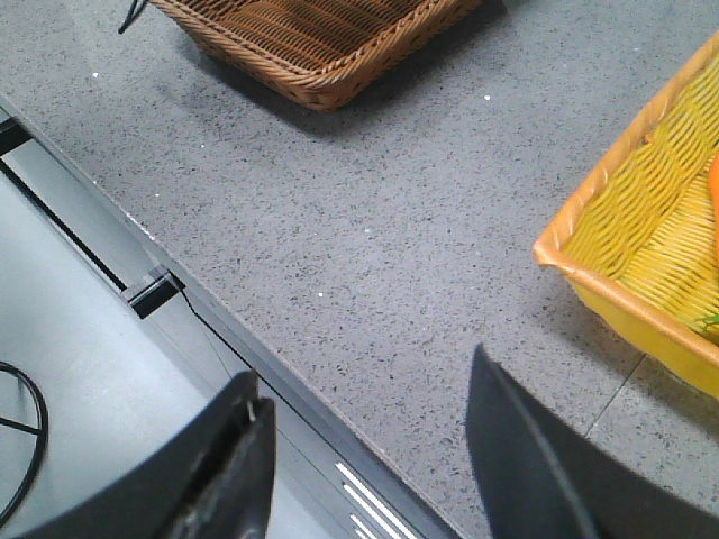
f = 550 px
1. To get my fingers lined up with the yellow basket at pixel (630, 240), which way and how far do I move sideways?
(A) right: 0.17 meters
(B) left: 0.17 meters
A
2. What's the remaining forward stroke to the yellow basket at pixel (630, 240)?
(A) 0.77 meters
(B) 0.24 meters
(C) 0.13 meters
(D) 0.43 meters
B
